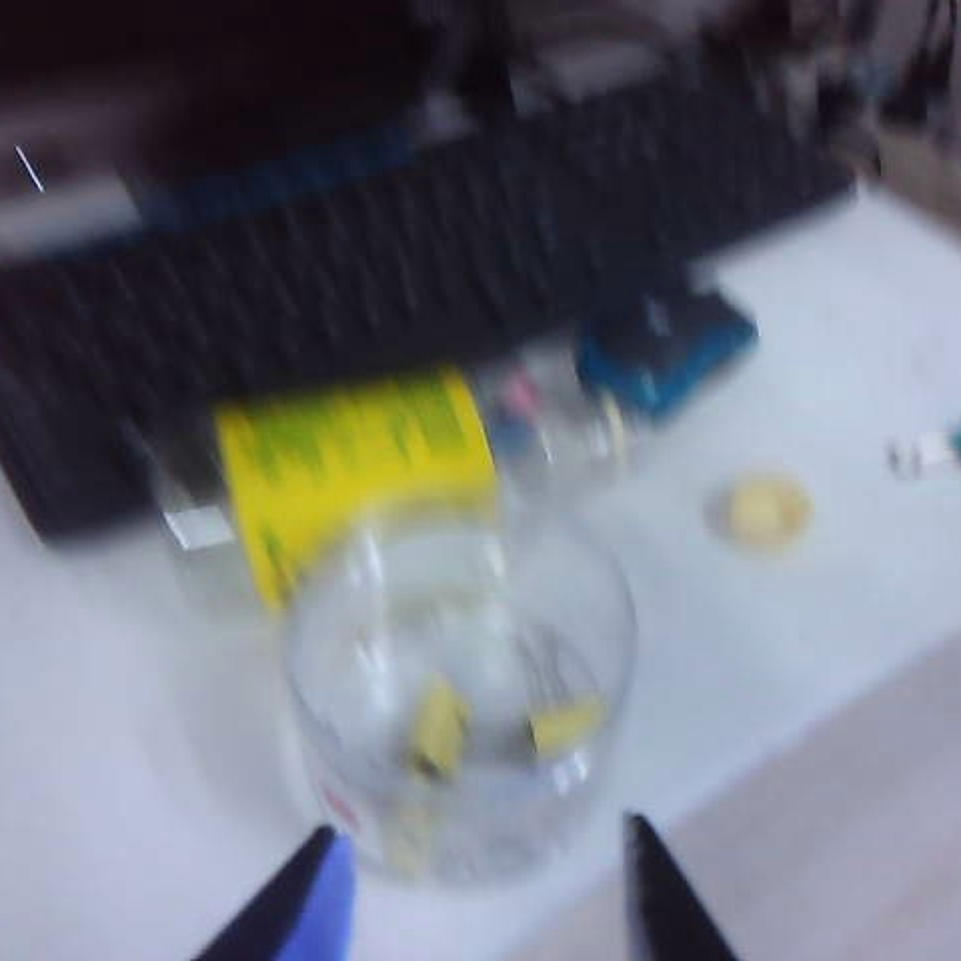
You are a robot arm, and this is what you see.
### Say the depth of the black keyboard @ (x=459, y=255).
41.6 cm

